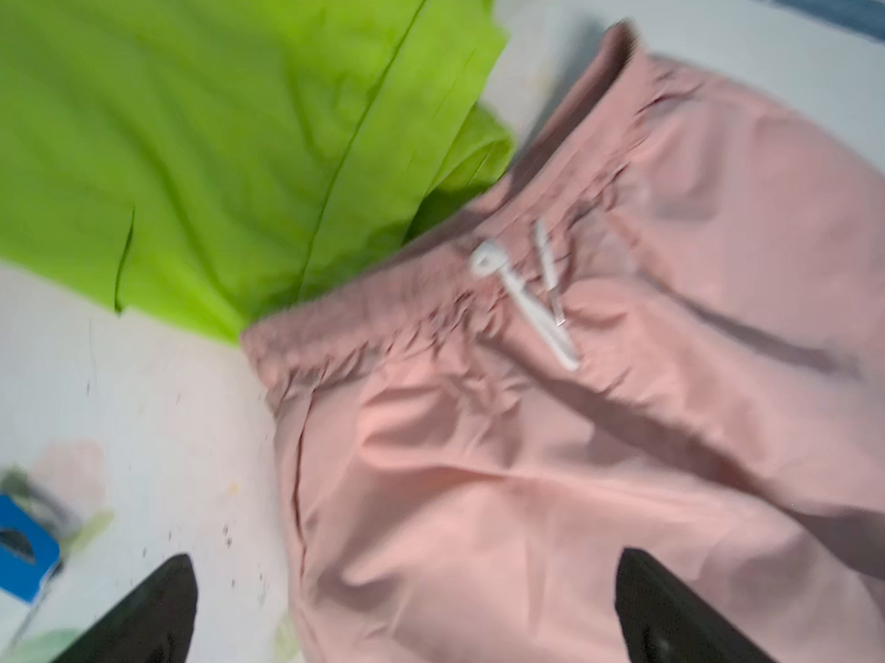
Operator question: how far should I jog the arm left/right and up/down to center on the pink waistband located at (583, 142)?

About 114 mm to the right and 61 mm up.

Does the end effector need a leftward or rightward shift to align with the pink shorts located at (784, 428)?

right

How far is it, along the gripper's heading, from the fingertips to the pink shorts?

About 138 mm along the axis.

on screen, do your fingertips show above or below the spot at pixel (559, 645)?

In the image, the fingertips are above the spot at pixel (559, 645).

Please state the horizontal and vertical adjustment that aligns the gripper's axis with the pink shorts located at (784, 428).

To line the gripper up with the pink shorts located at (784, 428) in its own frame, it should move 230 mm to the right and 81 mm down.

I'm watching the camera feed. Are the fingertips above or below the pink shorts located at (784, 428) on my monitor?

In the photo, the fingertips are below the pink shorts located at (784, 428).

